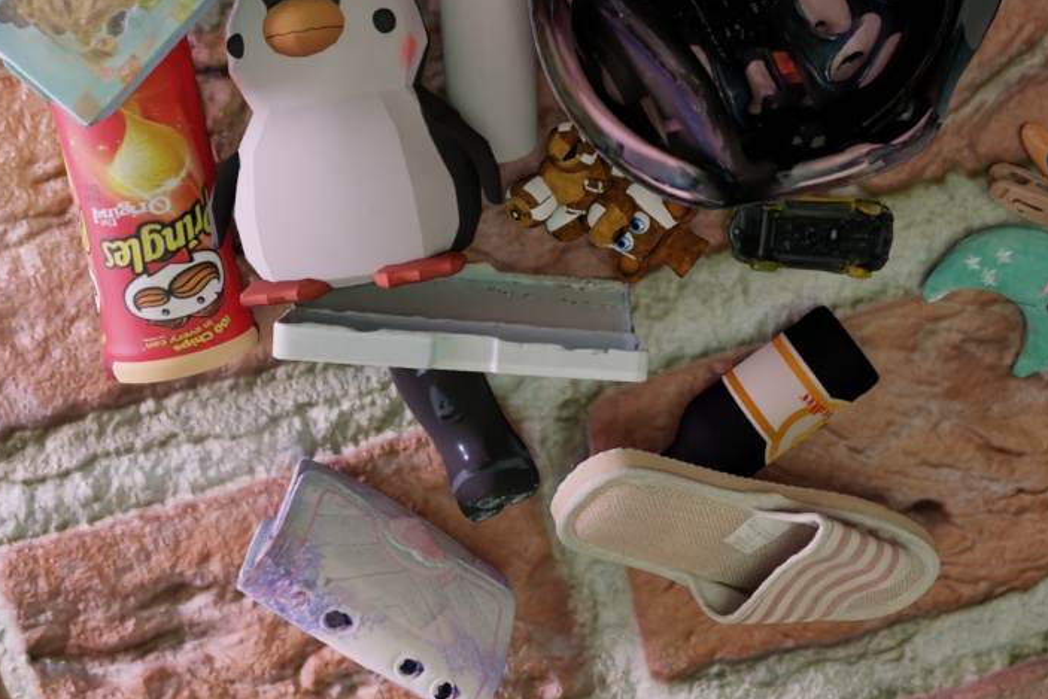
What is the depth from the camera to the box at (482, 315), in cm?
76.8
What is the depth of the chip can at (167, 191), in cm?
75.8
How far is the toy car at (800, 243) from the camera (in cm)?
83.3
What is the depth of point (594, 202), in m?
0.767
